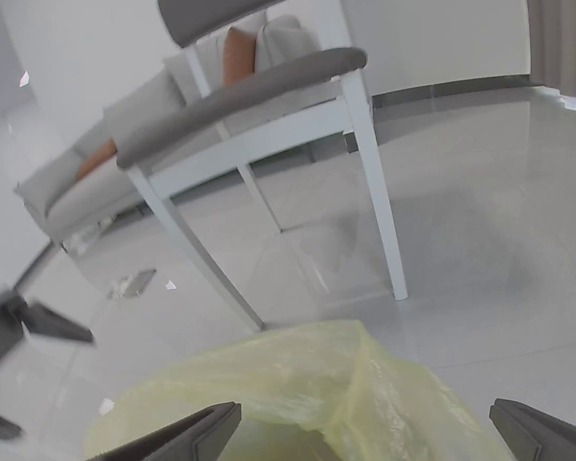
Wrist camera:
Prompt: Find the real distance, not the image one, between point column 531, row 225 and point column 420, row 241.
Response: 12 inches.

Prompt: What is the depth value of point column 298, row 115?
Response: 13 inches.

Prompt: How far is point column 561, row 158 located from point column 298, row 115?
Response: 38 inches.

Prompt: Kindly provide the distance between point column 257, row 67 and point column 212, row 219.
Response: 27 inches.

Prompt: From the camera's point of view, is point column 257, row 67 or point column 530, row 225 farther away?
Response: Point column 257, row 67.

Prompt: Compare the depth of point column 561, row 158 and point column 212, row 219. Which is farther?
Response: Point column 212, row 219.

